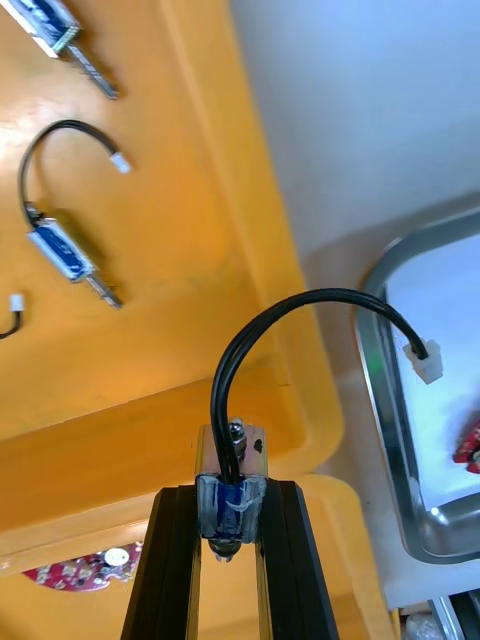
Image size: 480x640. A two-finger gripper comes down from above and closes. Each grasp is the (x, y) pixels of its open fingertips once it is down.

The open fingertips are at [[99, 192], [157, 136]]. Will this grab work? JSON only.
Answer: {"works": true}

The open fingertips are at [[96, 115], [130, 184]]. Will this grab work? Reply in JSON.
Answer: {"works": false, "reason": "slips"}

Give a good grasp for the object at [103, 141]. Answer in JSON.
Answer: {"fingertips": [[94, 177], [134, 123]]}

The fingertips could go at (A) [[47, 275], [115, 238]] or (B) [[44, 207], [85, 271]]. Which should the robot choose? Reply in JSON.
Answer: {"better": "A", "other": "too_narrow"}

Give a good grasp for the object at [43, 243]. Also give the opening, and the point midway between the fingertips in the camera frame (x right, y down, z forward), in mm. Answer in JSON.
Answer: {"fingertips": [[39, 265], [101, 223]], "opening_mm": 38, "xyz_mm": [-76, -31, 184]}

